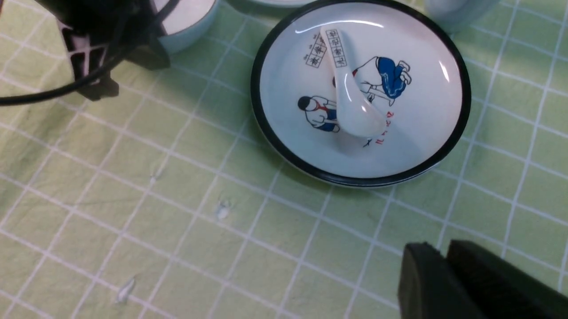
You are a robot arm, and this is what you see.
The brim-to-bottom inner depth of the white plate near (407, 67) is 0.7 in.
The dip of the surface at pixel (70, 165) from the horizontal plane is 0 degrees.
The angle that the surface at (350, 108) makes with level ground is 15 degrees.
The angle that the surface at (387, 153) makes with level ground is 11 degrees.
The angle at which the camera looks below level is 70 degrees.
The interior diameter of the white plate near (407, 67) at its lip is 6.9 in.
